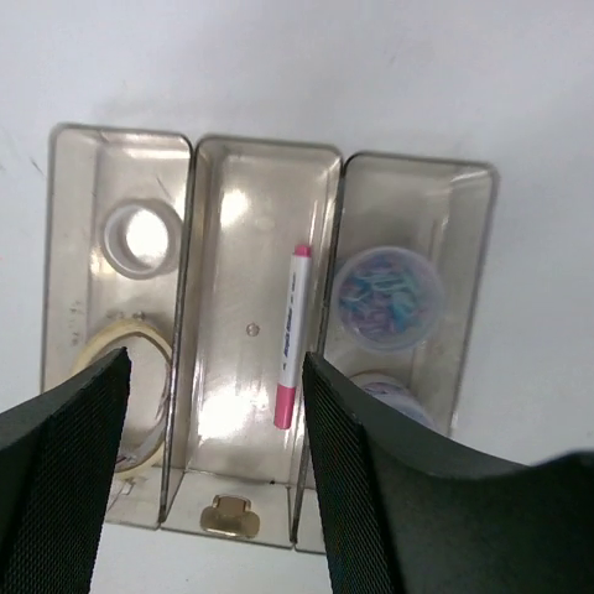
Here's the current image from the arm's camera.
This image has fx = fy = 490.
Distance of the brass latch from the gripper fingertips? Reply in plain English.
19.4 centimetres.
